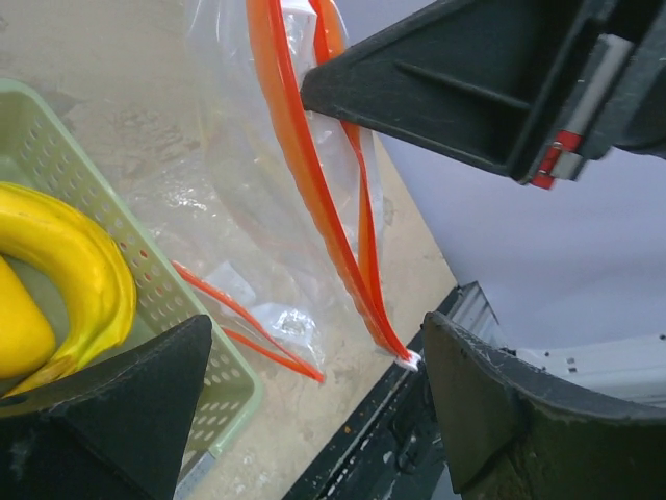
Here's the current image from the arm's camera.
quick check: the yellow fruit @ (26,333) left or right of the tool tip
Answer in JSON.
Answer: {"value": "left"}
How much does the wrist need to advance for the fingertips to be even with the yellow fruit @ (26,333), in mm? Answer in JSON.
Answer: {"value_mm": 56}
